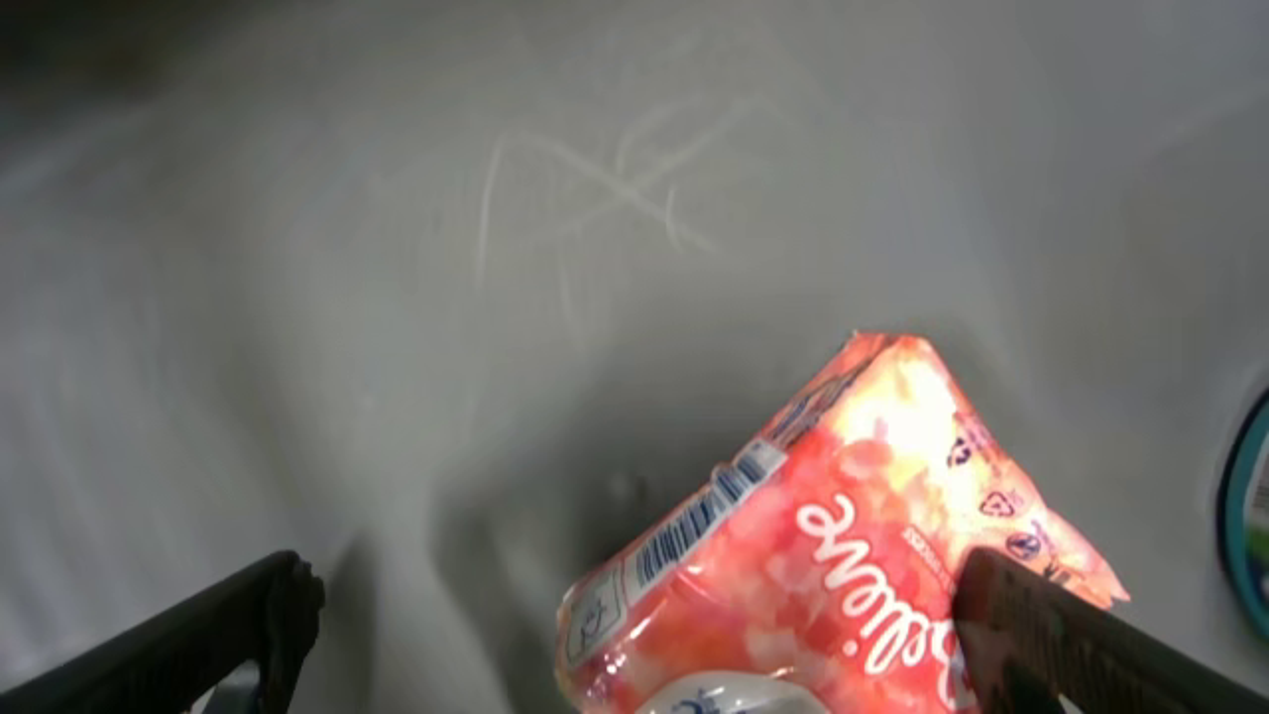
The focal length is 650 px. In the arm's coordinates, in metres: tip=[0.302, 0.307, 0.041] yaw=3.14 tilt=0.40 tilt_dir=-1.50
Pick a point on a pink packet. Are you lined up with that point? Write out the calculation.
Pink packet: pixel (833, 536)
Going straight down, the gripper lands at: (629, 585)
Gap right in the picture ≈ 0.029 m
Gap up in the picture ≈ 0.009 m
Picture right, in the arm's axes = (cos(yaw), sin(yaw)) = (cos(3.14), sin(3.14)) = (-1.000, 0.002)
Picture up, in the arm's axes = (-sin(yaw), cos(yaw)) = (-0.002, -1.000)
Move = gap right × picture right + gap up × picture up = 0.029 × (-1.000, 0.002) + 0.009 × (-0.002, -1.000) = (-0.029, -0.009) m
Target = tip + move = (0.302, 0.307) + (-0.029, -0.009) = (0.273, 0.298) m
Distance to move = √((-0.029)² + (-0.009)²) = 0.030 m
Lined up (within 0.02 m)? 0.030 ≥ 0.02, so no
